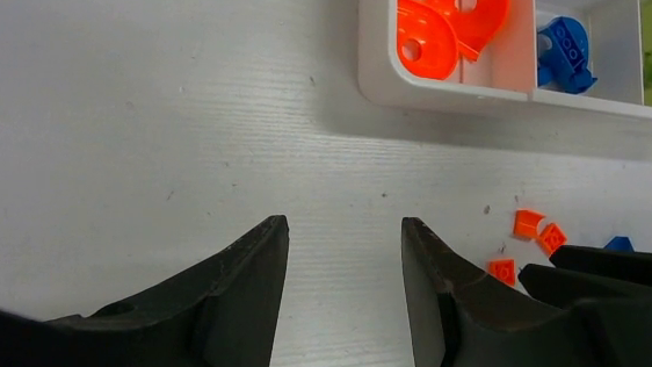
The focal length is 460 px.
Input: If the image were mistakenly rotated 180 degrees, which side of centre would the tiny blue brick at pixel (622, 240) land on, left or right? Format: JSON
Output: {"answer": "left"}
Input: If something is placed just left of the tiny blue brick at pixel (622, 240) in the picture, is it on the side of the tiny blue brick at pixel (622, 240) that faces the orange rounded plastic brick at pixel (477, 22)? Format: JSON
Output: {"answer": "yes"}
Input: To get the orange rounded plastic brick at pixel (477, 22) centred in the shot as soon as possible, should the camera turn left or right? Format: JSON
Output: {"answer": "right"}
